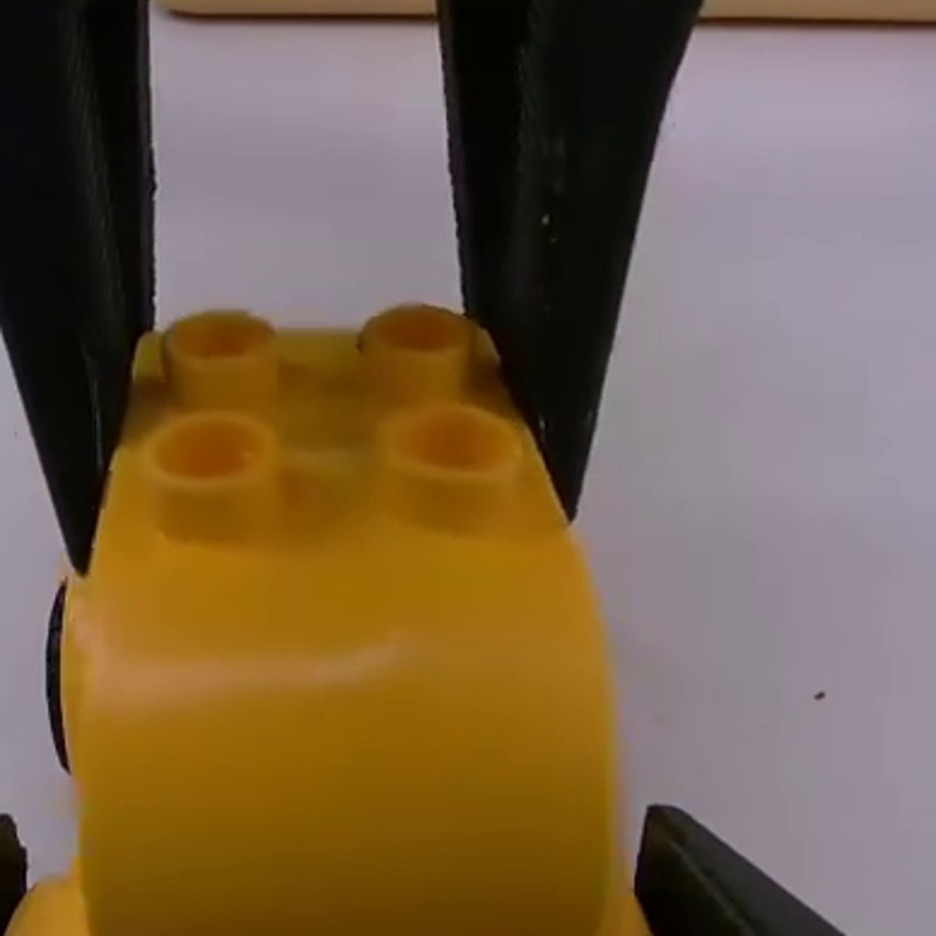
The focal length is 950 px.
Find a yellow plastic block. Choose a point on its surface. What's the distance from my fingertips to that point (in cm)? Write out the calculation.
Where the fingertips would meet: at (335, 867), depth ≈ 9.5 cm
Yellow plastic block: at (338, 683), depth ≈ 5.9 cm
Ahead = object depth - fingertip depth = 5.9 - 9.5 = -3.6 cm
Right of the fingertips ≈ 0.0 cm
Down from the fingertips ≈ -2.5 cm
Distance = √(ahead² + right² + down²) = √((-3.6)² + 0.0² + (-2.5)²) = 4.4 cm
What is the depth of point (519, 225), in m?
0.07
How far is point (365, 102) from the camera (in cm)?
31.0
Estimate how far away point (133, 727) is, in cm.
5.9
